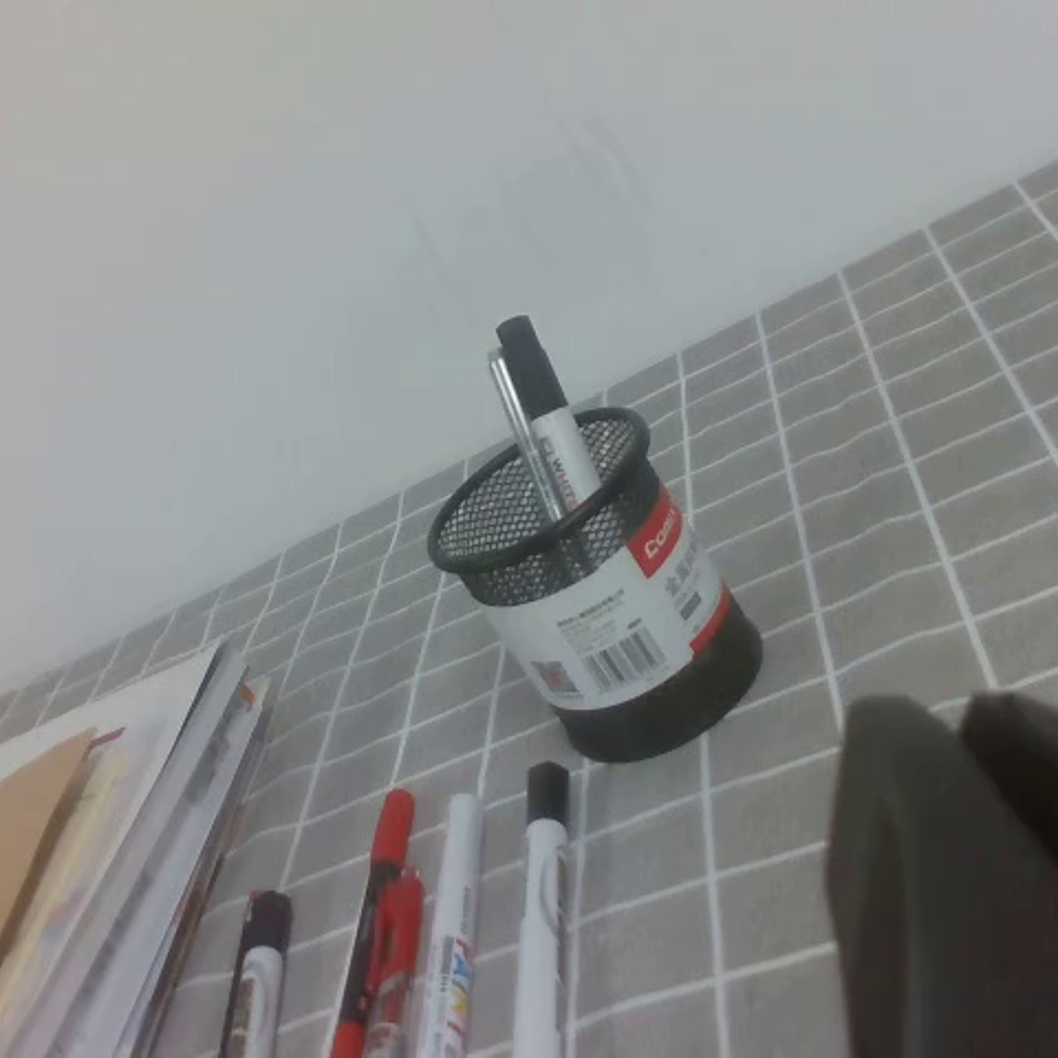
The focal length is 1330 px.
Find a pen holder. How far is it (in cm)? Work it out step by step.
Pixel: (594, 585)
Edge pixels: (505, 644), (695, 542)
Span in the image = √((695 - 505)² + (644 - 542)²) = 216 px
Physical span ≈ 7.5 cm
Depth = focal length · physical span / span in the image = 1330 · 7.5 / 216 = 46.2 cm
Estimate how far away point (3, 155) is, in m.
0.773
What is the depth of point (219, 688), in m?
0.635
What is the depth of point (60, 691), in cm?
93.3
